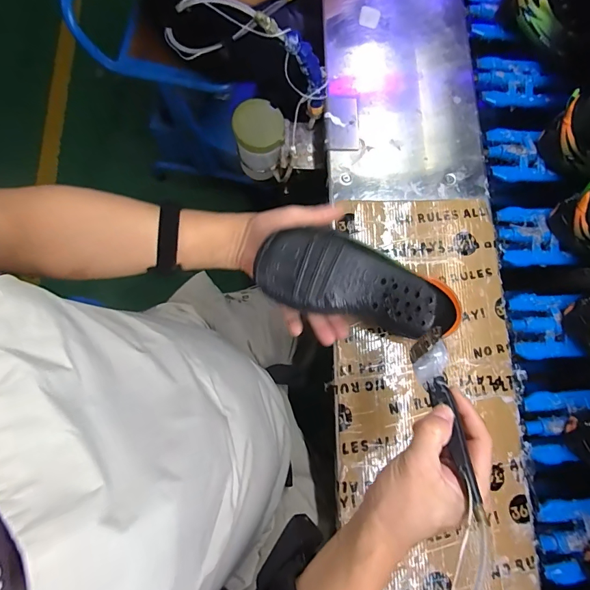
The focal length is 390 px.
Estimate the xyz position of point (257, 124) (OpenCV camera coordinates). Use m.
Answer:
(-0.048, -0.252, 0.570)

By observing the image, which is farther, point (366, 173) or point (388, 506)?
point (366, 173)

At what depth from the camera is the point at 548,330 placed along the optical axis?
1.765ft

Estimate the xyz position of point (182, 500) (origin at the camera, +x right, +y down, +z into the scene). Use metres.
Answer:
(-0.064, 0.122, 0.245)

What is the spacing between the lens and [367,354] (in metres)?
0.50

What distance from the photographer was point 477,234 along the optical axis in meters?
0.53

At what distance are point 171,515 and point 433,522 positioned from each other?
185 mm

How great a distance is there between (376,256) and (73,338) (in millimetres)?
313

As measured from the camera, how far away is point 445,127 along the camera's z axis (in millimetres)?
572

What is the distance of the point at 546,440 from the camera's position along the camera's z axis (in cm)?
51.5

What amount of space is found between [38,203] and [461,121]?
0.56m

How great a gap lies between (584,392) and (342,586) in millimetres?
468

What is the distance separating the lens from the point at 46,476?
0.668ft

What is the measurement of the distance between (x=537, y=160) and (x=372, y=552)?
622 mm

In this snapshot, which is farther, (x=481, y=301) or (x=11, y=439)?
(x=481, y=301)

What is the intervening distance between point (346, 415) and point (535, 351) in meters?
0.30

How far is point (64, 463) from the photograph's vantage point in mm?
212

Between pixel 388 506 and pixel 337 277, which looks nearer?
pixel 388 506

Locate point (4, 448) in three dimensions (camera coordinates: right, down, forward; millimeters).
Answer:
(-133, 71, 201)

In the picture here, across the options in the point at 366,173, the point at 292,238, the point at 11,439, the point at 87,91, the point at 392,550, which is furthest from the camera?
the point at 87,91

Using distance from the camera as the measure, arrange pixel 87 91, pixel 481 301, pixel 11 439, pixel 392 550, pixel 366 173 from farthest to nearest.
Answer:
pixel 87 91 → pixel 366 173 → pixel 481 301 → pixel 392 550 → pixel 11 439

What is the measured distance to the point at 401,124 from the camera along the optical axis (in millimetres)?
574

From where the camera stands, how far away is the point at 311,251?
440mm
